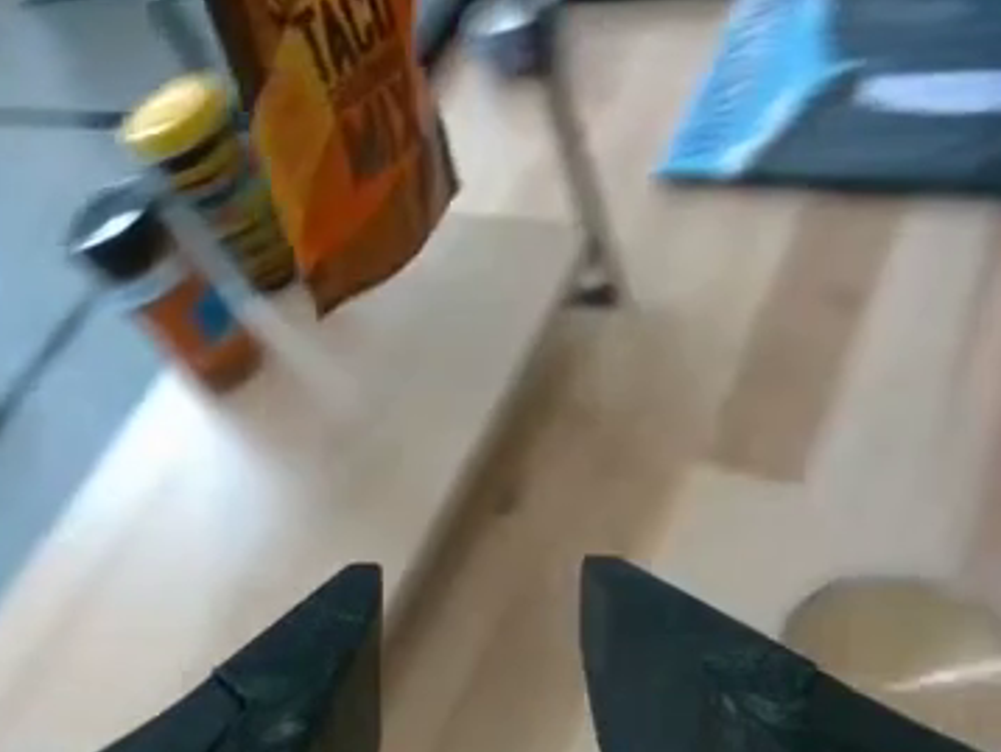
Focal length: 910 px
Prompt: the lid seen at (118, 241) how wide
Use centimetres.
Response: 3.9

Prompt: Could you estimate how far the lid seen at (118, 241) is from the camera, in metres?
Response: 0.382

